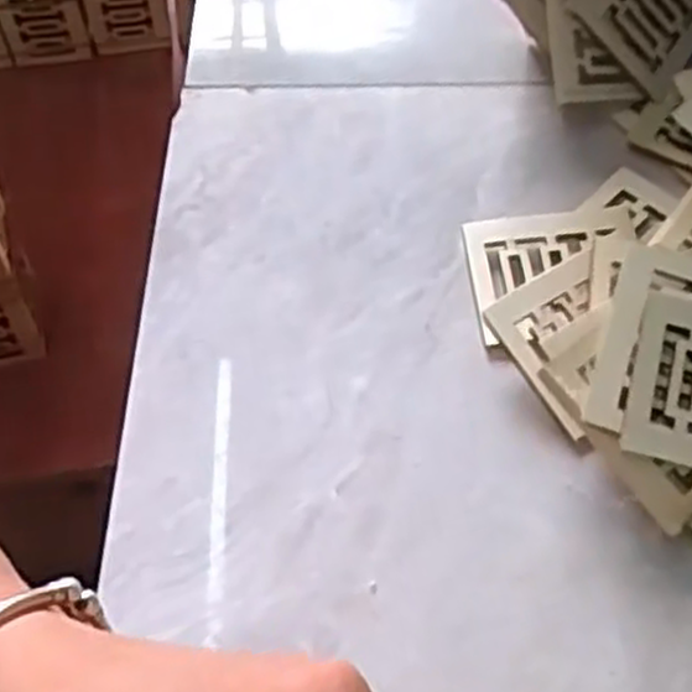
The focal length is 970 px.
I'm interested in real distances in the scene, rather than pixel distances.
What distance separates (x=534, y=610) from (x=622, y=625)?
0.110 feet

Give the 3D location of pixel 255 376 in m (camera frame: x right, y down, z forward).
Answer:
(-0.039, 0.013, 0.431)

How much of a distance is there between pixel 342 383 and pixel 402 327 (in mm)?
41

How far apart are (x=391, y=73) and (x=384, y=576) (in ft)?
0.933

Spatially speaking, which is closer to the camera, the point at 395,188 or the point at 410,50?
the point at 395,188

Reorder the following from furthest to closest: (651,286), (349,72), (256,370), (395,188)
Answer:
1. (349,72)
2. (395,188)
3. (256,370)
4. (651,286)

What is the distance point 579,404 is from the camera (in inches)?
15.02

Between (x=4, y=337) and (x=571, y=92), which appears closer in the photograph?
(x=571, y=92)

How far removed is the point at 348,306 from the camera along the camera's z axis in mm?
450

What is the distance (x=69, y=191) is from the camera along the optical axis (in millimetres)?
862

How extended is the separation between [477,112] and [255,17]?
0.453 feet

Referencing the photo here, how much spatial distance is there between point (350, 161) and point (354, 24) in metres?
0.105

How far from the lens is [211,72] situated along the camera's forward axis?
53.0cm

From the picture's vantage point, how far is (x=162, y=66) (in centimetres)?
89.0

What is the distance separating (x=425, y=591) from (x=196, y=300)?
0.174 m

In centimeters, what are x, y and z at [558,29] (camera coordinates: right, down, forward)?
(10.8, -16.1, 48.4)

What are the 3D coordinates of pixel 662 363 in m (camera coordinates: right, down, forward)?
(0.126, 0.007, 0.381)

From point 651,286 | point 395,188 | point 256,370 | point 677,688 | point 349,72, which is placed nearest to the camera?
point 677,688

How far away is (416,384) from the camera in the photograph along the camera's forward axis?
42.6cm

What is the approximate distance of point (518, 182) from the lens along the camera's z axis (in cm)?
48.2

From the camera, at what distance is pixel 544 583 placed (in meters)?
0.372

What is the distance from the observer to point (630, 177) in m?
0.479

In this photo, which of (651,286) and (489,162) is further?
(489,162)
